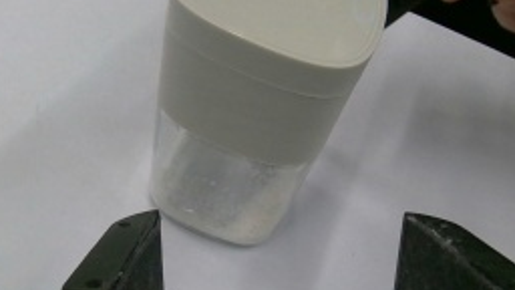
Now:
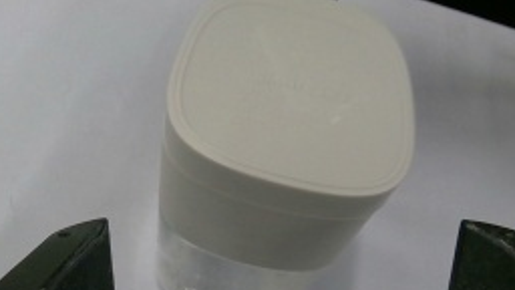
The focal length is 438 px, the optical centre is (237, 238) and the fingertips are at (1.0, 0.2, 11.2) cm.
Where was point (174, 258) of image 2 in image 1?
[166, 159]
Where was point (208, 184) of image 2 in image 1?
[202, 50]
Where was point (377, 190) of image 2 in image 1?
[350, 63]
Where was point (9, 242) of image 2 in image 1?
[27, 139]
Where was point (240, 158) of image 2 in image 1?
[230, 20]
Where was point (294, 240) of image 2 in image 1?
[275, 120]
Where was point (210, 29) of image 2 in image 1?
out of view
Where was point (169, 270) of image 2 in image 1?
[162, 176]
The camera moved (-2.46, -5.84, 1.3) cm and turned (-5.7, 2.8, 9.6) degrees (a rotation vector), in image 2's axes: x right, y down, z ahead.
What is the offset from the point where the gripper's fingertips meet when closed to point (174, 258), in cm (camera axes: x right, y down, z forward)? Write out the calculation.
Match in image 1: (166, 159)
Lens distortion: small
Without the rotation = (166, 159) rotated by (5.7, -2.8, -9.6) degrees = (126, 128)
Parallax in y = 128 − 258 = -130 px
Pixels from centre = 128 − 238 = -110 px
Depth = (focal length × move down − pixels from centre × move ahead) / parallax = (438 × (-5.84) − (-110) × 1.3) / (-130) = (-2557.92 − (-143)) / (-130) = -2414.92 / (-130) = 18.6 cm
Right of the camera = (x − centre x) × depth / focal length = (174 − 237) × 18.6 / 438 = -2.7 cm
Down from the camera = (y − centre y) × depth / focal length = (258 − 238) × 18.6 / 438 = 0.8 cm
From the fingertips = (right, down, depth) − fingertips = (-2.7, 0.8, 18.6) − (1.0, 0.2, 11.2) = (-3.7, 0.6, 7.4) cm
Between the fingers? no
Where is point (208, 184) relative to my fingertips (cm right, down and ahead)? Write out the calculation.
Match in image 1: (202, 50)
Lens distortion: small
Without the rotation = (202, 50) rotated by (5.7, -2.8, -9.6) degrees = (142, 6)
Parallax in y = 6 − 184 = -178 px
Pixels from centre = 6 − 238 = -232 px
Depth = (focal length × move down − pixels from centre × move ahead) / parallax = (438 × (-5.84) − (-232) × 1.3) / (-178) = (-2557.92 − (-301.6)) / (-178) = -2256.32 / (-178) = 12.7 cm
Right of the camera = (x − centre x) × depth / focal length = (208 − 237) × 12.7 / 438 = -0.8 cm
Down from the camera = (y − centre y) × depth / focal length = (184 − 238) × 12.7 / 438 = -1.6 cm
From the fingertips = (right, down, depth) − fingertips = (-0.8, -1.6, 12.7) − (1.0, 0.2, 11.2) = (-1.8, -1.8, 1.5) cm
Between the fingers? no
